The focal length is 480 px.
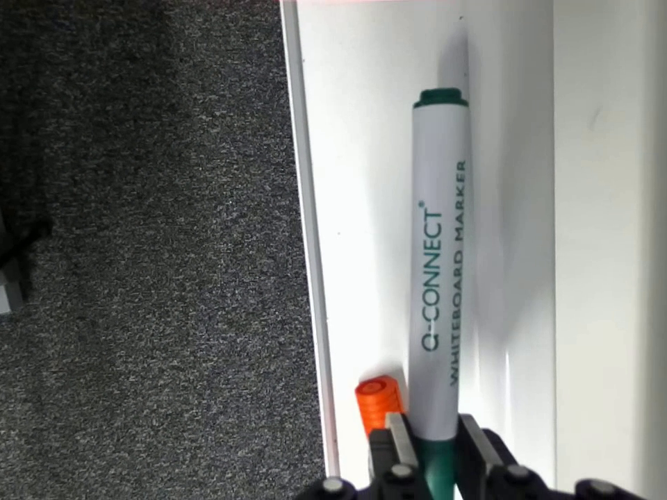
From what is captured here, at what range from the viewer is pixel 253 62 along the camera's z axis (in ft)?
2.568

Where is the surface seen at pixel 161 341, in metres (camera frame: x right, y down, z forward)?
(-0.368, 0.195, 1.015)

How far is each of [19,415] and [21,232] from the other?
46.0 cm

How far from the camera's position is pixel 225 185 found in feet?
2.868

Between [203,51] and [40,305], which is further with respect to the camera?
[40,305]

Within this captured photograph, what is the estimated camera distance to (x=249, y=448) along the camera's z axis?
121.8 centimetres

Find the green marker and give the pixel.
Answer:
(437,263)

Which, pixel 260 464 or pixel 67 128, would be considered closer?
pixel 67 128

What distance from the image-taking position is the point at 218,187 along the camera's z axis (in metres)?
0.874

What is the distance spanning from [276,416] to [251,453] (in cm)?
14.4

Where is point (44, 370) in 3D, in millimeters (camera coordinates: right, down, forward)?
(-610, 255, 1000)

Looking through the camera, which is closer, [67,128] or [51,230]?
[67,128]

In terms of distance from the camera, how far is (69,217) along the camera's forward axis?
2.801ft

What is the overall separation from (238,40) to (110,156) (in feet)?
0.970

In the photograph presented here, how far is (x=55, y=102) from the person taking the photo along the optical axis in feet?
2.493

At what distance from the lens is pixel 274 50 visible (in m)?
0.779

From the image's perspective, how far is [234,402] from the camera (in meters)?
1.133

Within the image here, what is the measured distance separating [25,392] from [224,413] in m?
0.429
